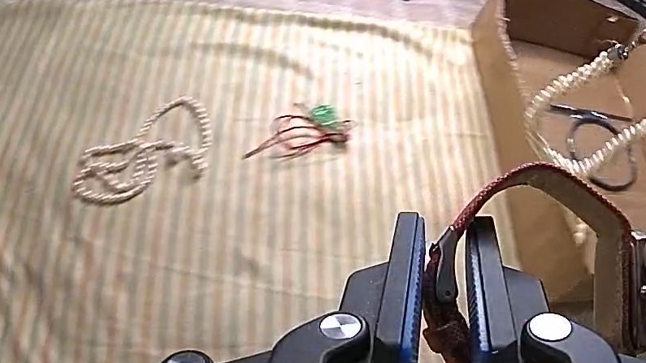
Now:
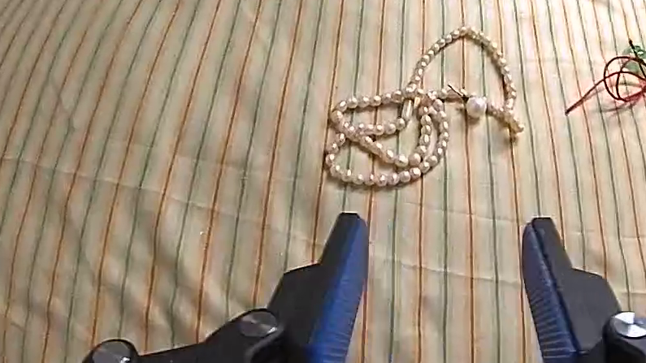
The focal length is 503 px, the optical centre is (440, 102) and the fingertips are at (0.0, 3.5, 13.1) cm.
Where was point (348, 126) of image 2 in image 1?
[92, 163]
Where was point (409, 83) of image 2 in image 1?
[136, 136]
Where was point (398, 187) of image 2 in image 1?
[116, 203]
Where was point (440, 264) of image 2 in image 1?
[134, 253]
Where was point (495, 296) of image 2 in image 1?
[167, 278]
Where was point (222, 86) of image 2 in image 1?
[26, 136]
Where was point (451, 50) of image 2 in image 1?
[170, 113]
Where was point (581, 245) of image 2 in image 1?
[235, 251]
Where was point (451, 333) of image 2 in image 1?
[136, 297]
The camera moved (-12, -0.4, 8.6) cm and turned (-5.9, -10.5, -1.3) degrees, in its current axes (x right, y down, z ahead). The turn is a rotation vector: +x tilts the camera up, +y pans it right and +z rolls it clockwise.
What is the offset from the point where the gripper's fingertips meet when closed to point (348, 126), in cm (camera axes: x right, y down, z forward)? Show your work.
Match in image 1: (92, 163)
Lens distortion: too large to triangulate
Estimated depth ≈ 18.3 cm
Right of the camera = (x - centre x) * depth / focal length = (348 - 440) * 18.3 / 503 = -3.3 cm
Down from the camera = (y - centre y) * depth / focal length = (126 - 102) * 18.3 / 503 = 0.9 cm
Offset = (right, down, depth) - fingertips = (-3.3, 0.9, 18.3) - (0.0, 3.5, 13.1) = (-3.3, -2.6, 5.2) cm
Between the fingers? no
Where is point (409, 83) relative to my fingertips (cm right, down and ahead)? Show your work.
Match in image 1: (136, 136)
Lens distortion: too large to triangulate
Estimated depth ≈ 20.4 cm
Right of the camera = (x - centre x) * depth / focal length = (409 - 440) * 20.4 / 503 = -1.3 cm
Down from the camera = (y - centre y) * depth / focal length = (83 - 102) * 20.4 / 503 = -0.8 cm
Offset = (right, down, depth) - fingertips = (-1.3, -0.8, 20.4) - (0.0, 3.5, 13.1) = (-1.3, -4.3, 7.3) cm
Between the fingers? no
